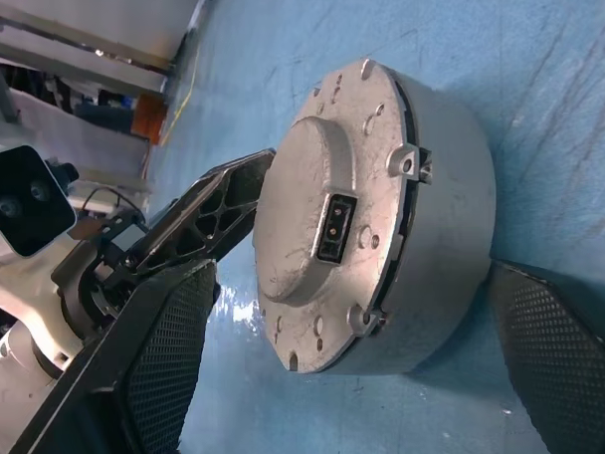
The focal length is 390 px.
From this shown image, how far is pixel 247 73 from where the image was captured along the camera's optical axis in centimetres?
37.0

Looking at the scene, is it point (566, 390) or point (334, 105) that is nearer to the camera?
point (566, 390)

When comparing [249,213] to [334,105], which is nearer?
[334,105]

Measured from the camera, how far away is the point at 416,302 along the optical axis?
87 mm

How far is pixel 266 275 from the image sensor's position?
117 millimetres

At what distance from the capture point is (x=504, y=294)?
0.09 m

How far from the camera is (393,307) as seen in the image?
85 millimetres

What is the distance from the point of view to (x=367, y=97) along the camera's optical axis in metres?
0.10

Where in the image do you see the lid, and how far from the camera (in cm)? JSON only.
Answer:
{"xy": [333, 228], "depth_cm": 9.3}

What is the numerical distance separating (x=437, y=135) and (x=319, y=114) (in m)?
0.04

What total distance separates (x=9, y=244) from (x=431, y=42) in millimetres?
185

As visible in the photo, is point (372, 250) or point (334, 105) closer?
point (372, 250)

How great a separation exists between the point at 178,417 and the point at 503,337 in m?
0.07

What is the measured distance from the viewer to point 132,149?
3.568ft

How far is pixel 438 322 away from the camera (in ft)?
0.30

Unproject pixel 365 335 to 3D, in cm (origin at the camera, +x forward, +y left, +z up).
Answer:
(8.7, -1.4, -2.4)

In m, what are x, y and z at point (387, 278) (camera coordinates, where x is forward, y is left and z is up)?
(0.083, -0.018, -0.011)

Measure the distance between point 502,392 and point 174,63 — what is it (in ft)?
3.18
